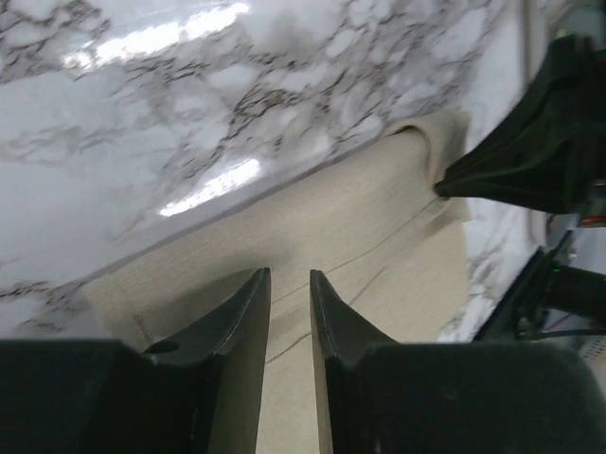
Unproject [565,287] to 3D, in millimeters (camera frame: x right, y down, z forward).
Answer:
(341, 73, 480)

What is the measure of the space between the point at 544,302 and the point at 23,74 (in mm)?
584

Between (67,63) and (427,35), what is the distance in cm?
20.5

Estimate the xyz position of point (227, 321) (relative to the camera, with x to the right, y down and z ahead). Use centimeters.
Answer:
(-1.9, 2.2, 9.1)

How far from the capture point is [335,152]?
0.20 metres

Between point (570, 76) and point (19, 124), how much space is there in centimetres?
20.4

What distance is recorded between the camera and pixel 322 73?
18.3 cm

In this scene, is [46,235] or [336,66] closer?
[46,235]

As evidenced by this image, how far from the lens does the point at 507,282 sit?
0.43m

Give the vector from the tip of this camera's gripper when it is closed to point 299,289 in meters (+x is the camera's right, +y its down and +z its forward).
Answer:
(0.003, 0.011, 0.038)

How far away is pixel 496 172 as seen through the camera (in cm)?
20.7

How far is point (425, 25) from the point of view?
0.23 metres

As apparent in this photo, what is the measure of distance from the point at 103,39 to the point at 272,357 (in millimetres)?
152

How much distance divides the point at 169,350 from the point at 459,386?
57 mm

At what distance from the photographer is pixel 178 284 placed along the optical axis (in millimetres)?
143

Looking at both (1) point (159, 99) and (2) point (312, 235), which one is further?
(2) point (312, 235)

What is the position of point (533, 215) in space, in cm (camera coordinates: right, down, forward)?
(26.4, -1.9, 42.5)

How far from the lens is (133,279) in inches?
5.27

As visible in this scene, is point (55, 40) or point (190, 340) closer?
point (190, 340)

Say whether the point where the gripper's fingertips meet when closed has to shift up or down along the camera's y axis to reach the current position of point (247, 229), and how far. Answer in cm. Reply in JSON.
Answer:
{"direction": "up", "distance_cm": 2.0}

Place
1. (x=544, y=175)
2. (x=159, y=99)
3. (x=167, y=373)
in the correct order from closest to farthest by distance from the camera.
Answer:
1. (x=167, y=373)
2. (x=159, y=99)
3. (x=544, y=175)

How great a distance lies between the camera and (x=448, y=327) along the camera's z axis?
0.34 meters

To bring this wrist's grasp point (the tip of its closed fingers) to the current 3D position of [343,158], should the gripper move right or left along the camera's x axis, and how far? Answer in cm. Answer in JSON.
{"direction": "right", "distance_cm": 2.7}

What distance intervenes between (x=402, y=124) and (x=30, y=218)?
7.46 inches

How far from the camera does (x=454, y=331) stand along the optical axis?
14.00 inches

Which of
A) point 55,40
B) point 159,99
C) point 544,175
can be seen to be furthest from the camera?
point 544,175

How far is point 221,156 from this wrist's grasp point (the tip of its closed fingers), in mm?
59
